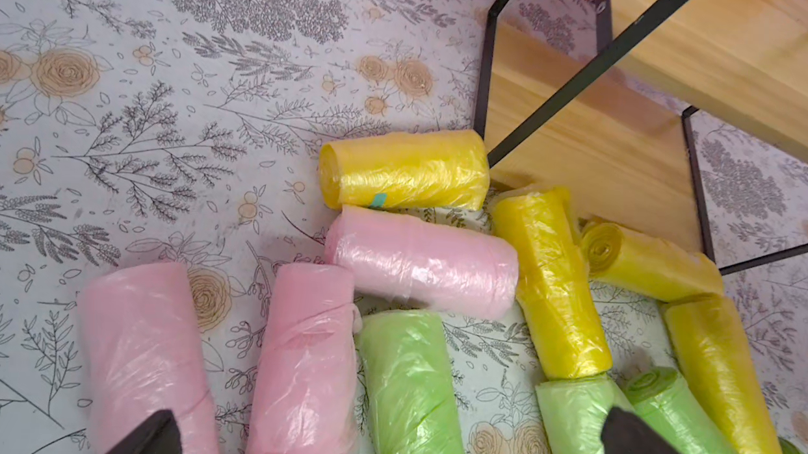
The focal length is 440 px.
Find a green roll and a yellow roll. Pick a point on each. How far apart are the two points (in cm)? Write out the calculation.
Green roll: at (413, 414), depth ~ 25.6 cm
Yellow roll: at (396, 170), depth ~ 32.0 cm
Offset in the image plane ~ 13.5 cm
Depth offset = 32.0 - 25.6 = 6.4 cm
Distance = sqrt(offset in the image plane**2 + depth offset**2) = sqrt(13.5**2 + 6.4**2) = 14.9 cm
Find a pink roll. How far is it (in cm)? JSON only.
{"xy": [136, 308], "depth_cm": 22.6}
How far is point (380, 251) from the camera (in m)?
0.29
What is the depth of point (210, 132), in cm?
32.7
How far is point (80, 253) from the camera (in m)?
0.27
